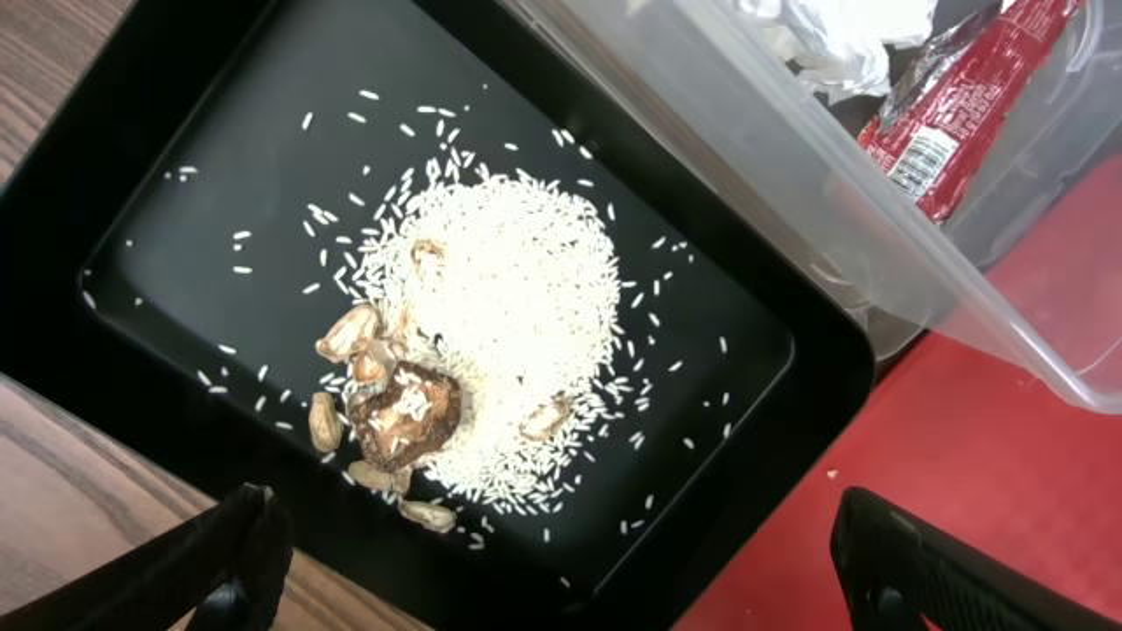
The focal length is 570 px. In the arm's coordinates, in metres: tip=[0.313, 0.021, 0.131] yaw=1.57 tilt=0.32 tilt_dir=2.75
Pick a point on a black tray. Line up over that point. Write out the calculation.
Black tray: at (193, 158)
Where the gripper would land: (517, 348)
Offset right in the picture ≈ -0.118 m
Offset up in the picture ≈ 0.071 m
Picture right, in the arm's axes = (cos(yaw), sin(yaw)) = (cos(1.57), sin(1.57)) = (0.001, 1.000)
Picture up, in the arm's axes = (-sin(yaw), cos(yaw)) = (-1.000, 0.001)
Move = offset right * picture right + offset up * picture up = -0.118 * (0.001, 1.000) + 0.071 * (-1.000, 0.001) = (-0.071, -0.118) m
Goal = tip + move = (0.313, 0.021) + (-0.071, -0.118) = (0.242, -0.097) m
Length of the move = sqrt((-0.071)^2 + (-0.118)^2) = 0.138 m
Lined up to begin with (within 0.02 m)? 0.138 >= 0.02, so no
